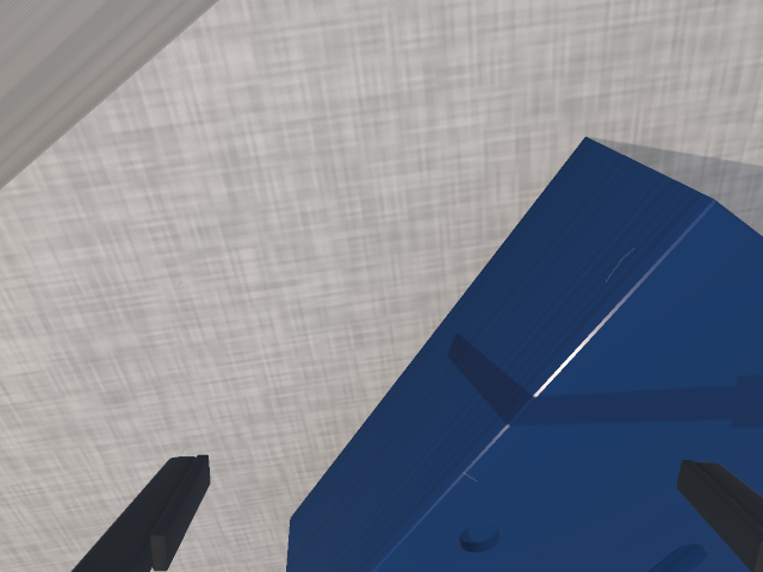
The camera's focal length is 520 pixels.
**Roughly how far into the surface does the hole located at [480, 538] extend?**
0.3 cm

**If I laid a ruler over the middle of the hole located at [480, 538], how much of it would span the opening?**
1.2 cm

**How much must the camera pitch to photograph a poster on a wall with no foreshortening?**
62°

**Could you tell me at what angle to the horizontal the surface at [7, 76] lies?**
43°

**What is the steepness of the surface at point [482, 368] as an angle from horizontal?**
90°

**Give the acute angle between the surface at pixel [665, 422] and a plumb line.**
90°

